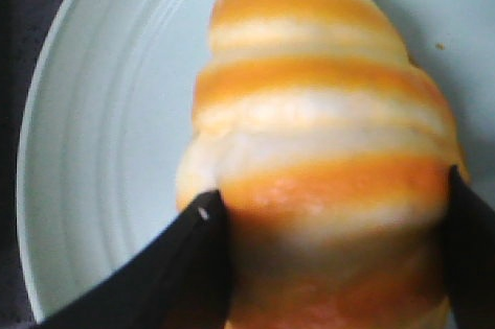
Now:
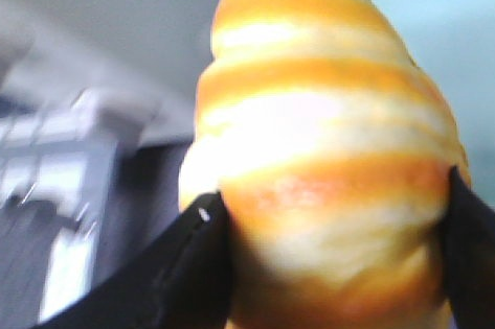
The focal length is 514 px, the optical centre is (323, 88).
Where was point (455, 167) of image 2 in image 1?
on the gripper
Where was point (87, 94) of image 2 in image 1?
out of view
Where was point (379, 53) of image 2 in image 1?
moved
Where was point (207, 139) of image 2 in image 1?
moved
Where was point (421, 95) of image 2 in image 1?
moved
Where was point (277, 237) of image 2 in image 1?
moved
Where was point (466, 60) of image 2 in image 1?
hidden
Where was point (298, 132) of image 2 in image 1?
moved
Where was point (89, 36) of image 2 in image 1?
out of view
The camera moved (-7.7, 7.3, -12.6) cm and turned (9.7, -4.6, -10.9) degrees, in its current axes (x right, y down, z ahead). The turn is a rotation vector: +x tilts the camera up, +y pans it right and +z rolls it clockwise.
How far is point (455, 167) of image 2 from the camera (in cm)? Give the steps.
Match in image 1: it moves with the camera, so can't triangulate
Estimated depth ≈ 11.8 cm
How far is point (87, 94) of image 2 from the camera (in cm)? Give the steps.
Match in image 1: out of view, so can't triangulate
Estimated depth ≈ 23.5 cm
